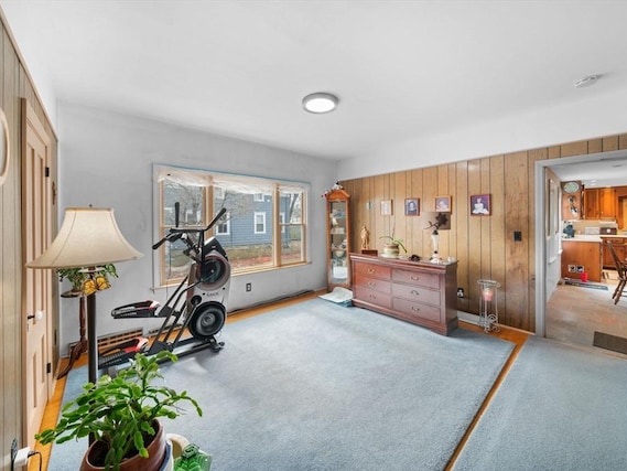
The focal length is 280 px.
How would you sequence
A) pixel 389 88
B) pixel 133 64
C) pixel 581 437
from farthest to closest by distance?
1. pixel 389 88
2. pixel 133 64
3. pixel 581 437

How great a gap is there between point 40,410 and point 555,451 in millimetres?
3246

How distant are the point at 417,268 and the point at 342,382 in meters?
1.79

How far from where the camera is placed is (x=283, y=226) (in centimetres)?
482

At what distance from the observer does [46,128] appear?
2276mm

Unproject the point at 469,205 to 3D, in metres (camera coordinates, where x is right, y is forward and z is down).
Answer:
(2.09, 3.75, -0.40)

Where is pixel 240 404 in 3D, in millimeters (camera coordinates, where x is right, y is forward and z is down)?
(-537, 2102, 1249)

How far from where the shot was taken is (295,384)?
2.33m

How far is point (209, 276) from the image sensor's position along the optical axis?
2.98 metres

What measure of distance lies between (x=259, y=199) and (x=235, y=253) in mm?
926

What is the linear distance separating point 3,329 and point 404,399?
7.63 feet

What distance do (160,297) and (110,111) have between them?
2.14 m

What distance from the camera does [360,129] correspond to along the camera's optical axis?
374cm

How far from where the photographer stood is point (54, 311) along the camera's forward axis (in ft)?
8.68

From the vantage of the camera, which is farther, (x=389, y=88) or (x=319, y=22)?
(x=389, y=88)

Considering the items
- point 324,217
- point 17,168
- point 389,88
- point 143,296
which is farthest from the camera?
point 324,217

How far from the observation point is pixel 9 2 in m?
1.29

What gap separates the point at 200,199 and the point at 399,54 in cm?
289

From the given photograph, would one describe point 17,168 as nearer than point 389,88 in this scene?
Yes

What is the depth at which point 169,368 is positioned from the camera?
262cm

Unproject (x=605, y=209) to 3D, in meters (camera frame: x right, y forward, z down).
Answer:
(7.21, 6.91, -0.66)

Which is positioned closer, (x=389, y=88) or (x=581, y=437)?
(x=581, y=437)

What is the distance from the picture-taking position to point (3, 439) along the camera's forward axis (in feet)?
3.82
